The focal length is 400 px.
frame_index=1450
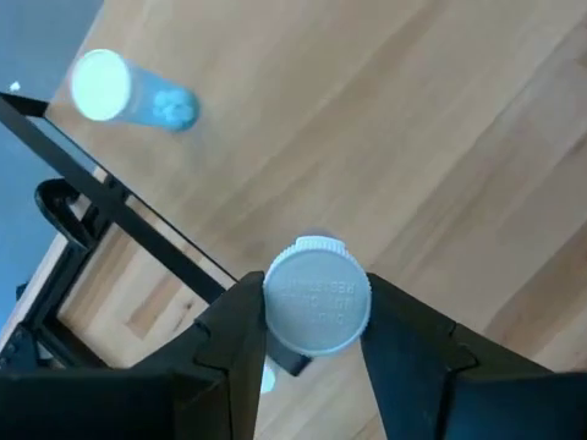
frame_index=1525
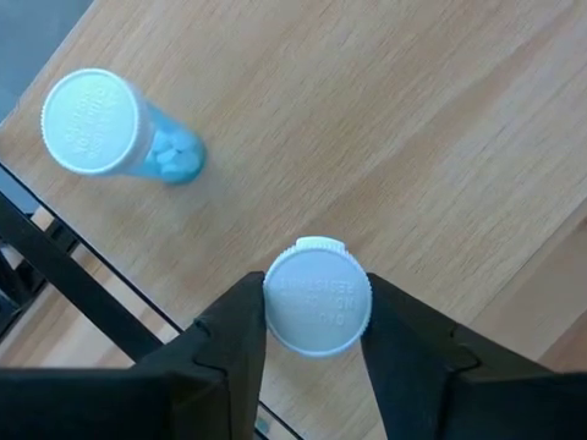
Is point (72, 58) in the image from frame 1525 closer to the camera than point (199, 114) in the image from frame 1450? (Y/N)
Y
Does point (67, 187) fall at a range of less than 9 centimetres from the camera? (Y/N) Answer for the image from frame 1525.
N
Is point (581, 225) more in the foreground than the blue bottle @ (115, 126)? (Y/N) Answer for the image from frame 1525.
N
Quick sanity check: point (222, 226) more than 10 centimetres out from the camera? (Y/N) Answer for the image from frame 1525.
Y
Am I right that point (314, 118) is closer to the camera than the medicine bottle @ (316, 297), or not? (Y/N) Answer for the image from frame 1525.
N
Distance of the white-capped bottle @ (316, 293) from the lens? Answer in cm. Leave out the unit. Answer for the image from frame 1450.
9.5
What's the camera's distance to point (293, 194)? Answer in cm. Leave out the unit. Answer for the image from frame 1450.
19.8
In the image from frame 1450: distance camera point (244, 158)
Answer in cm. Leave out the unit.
20.1
